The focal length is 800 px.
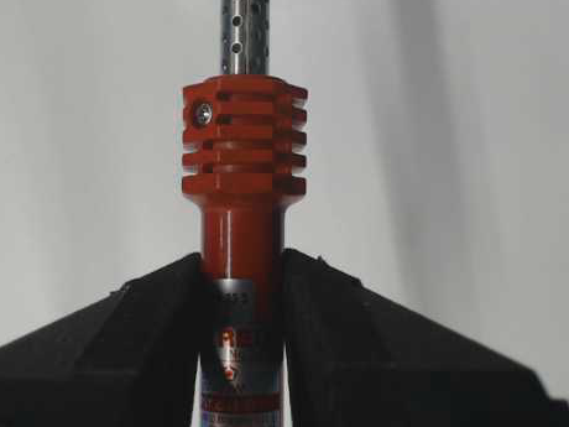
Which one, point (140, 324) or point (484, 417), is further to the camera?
point (140, 324)

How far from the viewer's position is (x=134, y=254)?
0.810 feet

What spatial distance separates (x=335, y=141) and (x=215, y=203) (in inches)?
4.05

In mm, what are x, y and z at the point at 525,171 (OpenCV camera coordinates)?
(75, -13, 256)

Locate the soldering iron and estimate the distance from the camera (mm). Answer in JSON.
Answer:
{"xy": [243, 183], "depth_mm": 149}

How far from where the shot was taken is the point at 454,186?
0.835ft

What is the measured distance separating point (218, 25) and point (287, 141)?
0.322 ft

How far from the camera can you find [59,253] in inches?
9.63

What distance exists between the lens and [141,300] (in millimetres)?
115

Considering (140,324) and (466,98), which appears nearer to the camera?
(140,324)

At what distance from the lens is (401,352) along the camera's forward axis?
93mm

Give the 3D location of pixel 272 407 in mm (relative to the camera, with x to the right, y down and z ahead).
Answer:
(-2, 37, 150)

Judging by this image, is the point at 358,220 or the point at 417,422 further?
the point at 358,220

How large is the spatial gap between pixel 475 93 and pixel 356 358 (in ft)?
0.575

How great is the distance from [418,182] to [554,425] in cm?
17.9

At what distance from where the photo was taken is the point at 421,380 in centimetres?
8.3

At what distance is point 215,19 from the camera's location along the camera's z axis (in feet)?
0.789

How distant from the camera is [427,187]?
0.254 metres
